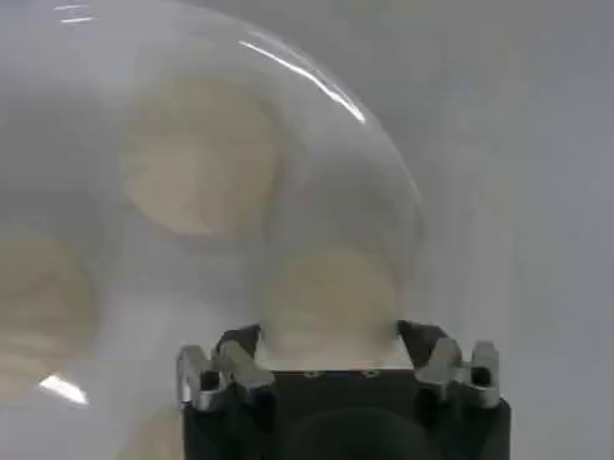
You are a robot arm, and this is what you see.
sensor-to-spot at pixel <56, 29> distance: 18.8 centimetres
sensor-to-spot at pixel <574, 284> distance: 29.2 centimetres
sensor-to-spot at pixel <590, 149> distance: 29.9 centimetres
